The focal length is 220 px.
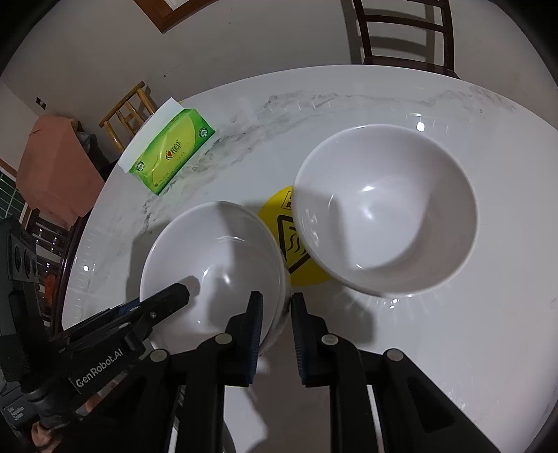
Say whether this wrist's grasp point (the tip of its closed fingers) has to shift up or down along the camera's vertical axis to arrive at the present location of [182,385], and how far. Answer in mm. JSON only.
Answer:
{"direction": "down", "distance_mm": 19}

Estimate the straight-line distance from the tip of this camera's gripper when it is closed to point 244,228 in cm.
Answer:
5.4

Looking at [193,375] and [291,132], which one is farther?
[291,132]

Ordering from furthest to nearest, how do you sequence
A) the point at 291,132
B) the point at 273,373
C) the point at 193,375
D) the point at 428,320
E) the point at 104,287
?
1. the point at 104,287
2. the point at 291,132
3. the point at 273,373
4. the point at 428,320
5. the point at 193,375

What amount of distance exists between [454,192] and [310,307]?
133 millimetres

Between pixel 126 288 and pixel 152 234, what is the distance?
90 mm

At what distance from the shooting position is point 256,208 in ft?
0.687

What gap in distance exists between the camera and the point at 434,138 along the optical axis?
0.163 meters

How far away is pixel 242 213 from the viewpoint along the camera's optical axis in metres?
0.135

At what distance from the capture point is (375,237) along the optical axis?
0.157m

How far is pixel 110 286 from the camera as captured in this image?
268 mm

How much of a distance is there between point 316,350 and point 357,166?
0.412ft

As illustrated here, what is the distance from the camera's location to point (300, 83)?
0.908ft

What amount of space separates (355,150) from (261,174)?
0.116 m

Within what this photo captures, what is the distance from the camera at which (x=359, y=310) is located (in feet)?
0.466

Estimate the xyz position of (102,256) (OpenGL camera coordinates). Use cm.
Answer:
(-33.1, -3.0, -31.0)

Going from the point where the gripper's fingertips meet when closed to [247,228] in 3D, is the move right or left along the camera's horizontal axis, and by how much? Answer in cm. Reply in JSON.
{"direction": "left", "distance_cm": 2.0}

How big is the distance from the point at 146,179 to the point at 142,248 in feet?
0.324

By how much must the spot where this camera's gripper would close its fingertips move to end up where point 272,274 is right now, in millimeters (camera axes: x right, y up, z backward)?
(-4, 12, -26)

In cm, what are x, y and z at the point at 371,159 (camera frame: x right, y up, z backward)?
(7.0, 6.0, -13.7)

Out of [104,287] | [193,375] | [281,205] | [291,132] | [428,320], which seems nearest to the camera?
[193,375]

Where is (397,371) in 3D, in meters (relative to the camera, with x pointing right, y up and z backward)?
(0.042, -0.045, -0.055)

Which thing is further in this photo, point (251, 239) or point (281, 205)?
point (281, 205)

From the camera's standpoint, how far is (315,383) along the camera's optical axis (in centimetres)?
6.5

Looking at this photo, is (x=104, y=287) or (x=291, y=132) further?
(x=104, y=287)

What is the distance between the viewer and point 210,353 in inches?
2.68

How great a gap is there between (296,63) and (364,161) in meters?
0.908
